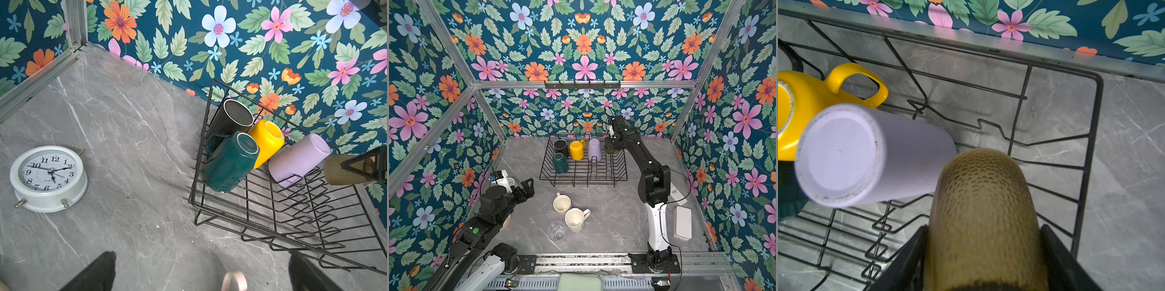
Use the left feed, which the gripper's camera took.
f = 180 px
Question: What lateral offset separates the round white clock @ (x=49, y=177) from the gripper's fingertips, in centimeters?
Answer: Left 21.9 cm

Question: tcp to the round white clock @ (x=49, y=177) along the approach axis, how far
(in centimeters)
Answer: 15.9 cm

